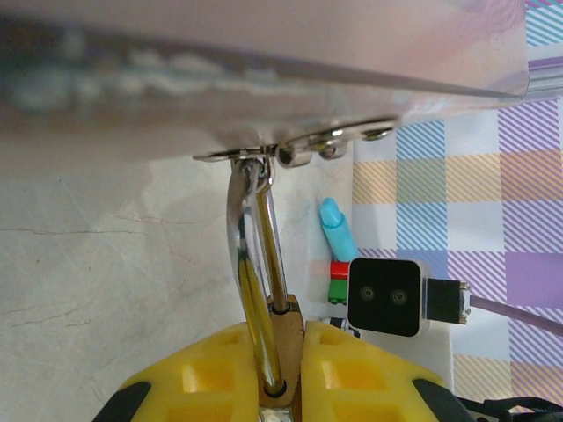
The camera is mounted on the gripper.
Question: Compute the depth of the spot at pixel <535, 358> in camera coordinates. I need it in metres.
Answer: It's about 0.541 metres away.

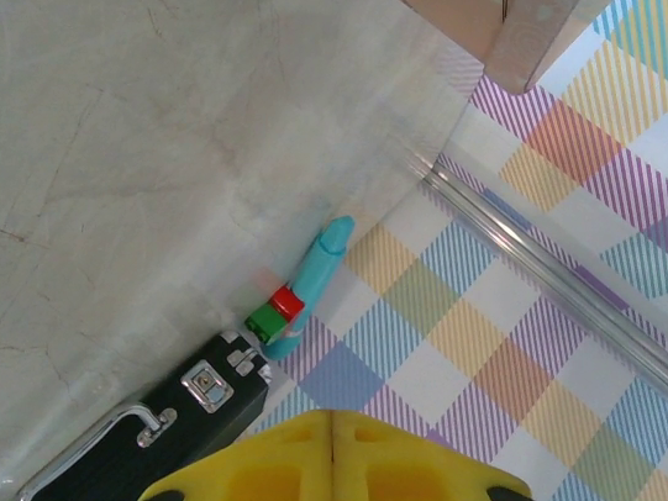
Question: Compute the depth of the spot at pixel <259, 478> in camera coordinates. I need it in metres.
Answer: It's about 0.071 metres away.

